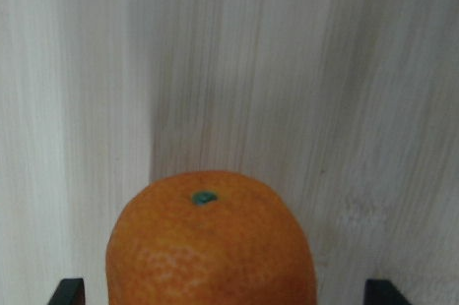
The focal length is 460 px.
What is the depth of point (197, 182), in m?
0.161
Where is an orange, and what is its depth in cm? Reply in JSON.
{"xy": [212, 281], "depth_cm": 12.8}
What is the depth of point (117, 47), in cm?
16.6
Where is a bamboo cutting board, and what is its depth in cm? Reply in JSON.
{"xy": [297, 46], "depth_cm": 15.2}
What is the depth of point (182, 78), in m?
0.166
